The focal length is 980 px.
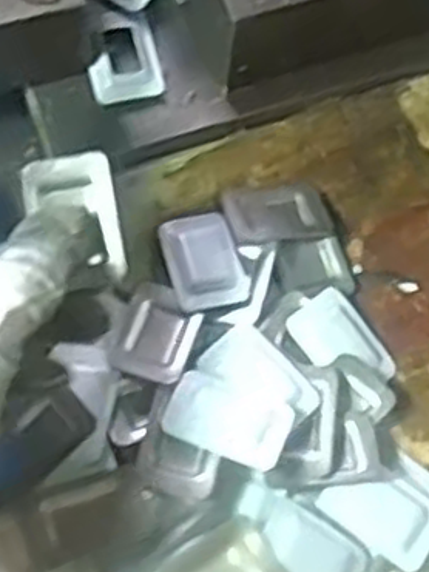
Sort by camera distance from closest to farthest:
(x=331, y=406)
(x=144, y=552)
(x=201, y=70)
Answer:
1. (x=144, y=552)
2. (x=331, y=406)
3. (x=201, y=70)

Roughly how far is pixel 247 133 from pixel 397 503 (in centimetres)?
14.9

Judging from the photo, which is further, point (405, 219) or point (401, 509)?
point (405, 219)

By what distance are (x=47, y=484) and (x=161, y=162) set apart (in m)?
0.13

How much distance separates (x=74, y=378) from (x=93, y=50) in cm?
12.9

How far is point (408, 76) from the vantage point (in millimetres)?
391

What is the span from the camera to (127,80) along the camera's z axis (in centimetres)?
37.0

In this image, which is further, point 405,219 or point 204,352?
point 405,219

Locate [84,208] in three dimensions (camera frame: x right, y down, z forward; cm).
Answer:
(-4.0, -2.3, 29.7)

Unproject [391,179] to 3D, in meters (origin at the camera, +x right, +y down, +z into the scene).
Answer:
(0.070, -0.042, 0.392)

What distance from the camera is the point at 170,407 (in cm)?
32.6

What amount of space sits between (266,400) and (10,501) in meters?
0.09

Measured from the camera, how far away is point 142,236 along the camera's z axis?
365mm

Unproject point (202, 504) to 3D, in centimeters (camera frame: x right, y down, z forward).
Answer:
(-0.4, 7.0, 31.2)

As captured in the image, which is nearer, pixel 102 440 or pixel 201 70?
pixel 102 440

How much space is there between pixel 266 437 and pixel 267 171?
11.1 cm

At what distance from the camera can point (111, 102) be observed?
37.0 cm

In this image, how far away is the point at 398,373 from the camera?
359 millimetres

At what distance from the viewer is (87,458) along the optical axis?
0.32m

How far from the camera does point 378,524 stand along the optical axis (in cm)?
33.0

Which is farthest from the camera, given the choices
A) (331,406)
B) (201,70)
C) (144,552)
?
(201,70)

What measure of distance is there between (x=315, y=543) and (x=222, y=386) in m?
0.06

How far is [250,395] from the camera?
0.33m
